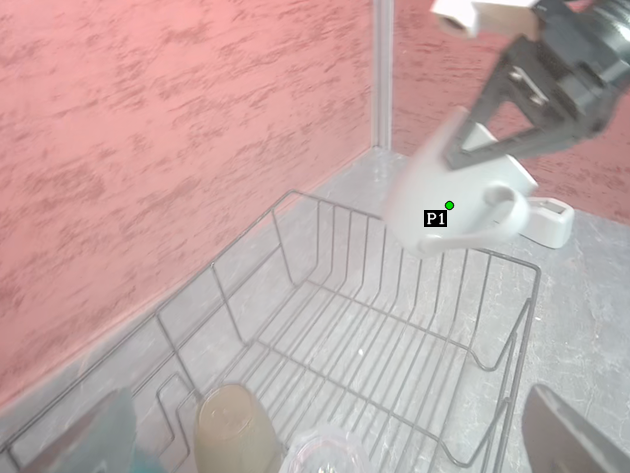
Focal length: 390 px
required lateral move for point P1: right
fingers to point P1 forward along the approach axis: 186 millimeters
